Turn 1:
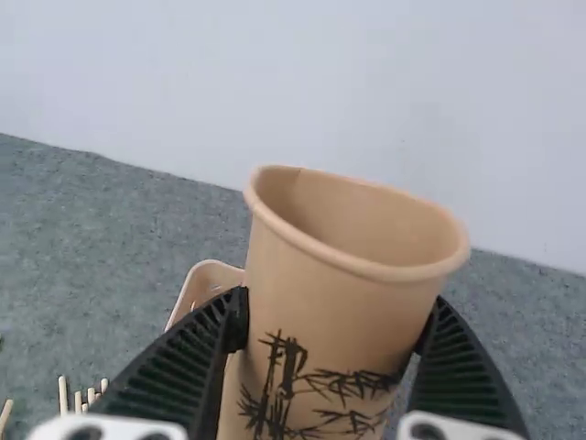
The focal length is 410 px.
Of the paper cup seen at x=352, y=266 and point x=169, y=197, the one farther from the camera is point x=169, y=197.
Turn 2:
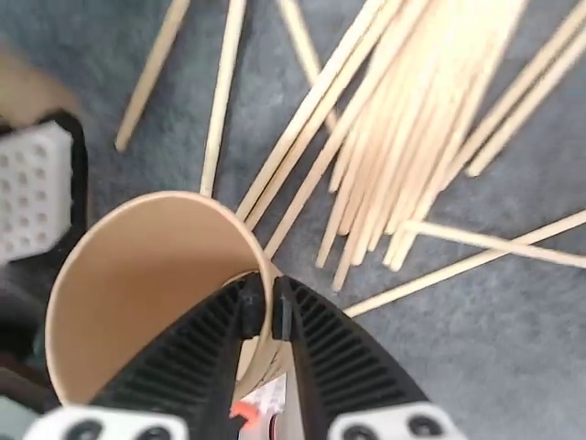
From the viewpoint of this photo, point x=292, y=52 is 17.1cm away.
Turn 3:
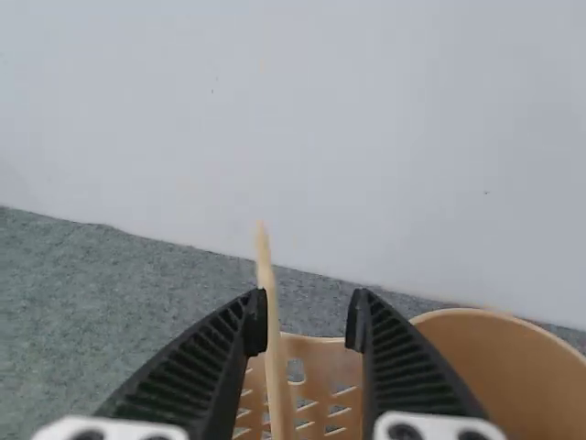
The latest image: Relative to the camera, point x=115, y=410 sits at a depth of 7.7cm.
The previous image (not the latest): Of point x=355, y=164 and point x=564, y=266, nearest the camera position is point x=355, y=164.
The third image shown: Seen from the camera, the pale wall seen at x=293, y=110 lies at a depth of 37.8cm.
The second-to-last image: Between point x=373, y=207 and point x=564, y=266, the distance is 11.6cm.
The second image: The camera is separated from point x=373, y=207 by 20.7cm.
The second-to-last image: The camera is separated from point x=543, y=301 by 24.1cm.
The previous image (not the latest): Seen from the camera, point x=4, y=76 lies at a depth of 17.3cm.
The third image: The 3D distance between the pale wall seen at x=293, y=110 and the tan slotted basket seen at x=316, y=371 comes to 25.9cm.
